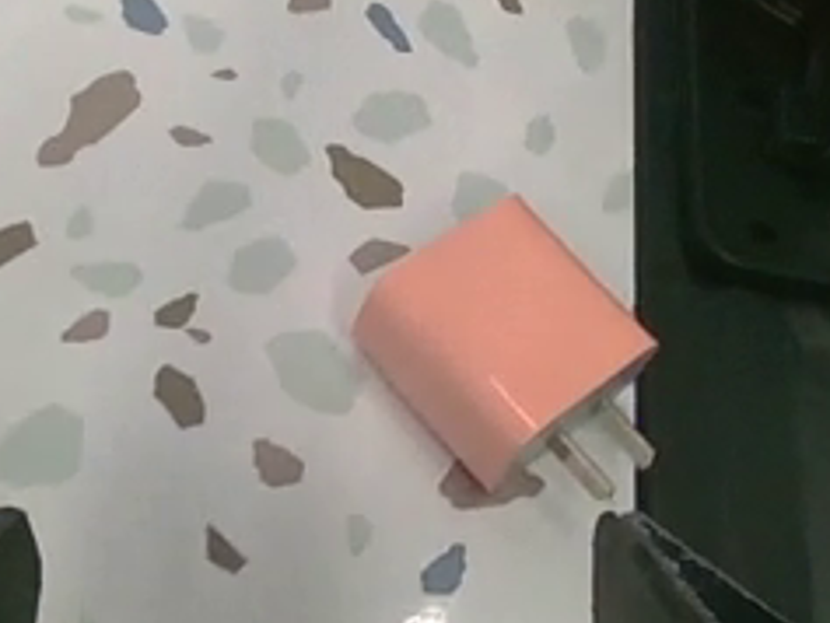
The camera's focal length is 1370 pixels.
The plug @ (506,341) is approximately 6.1 cm in width.
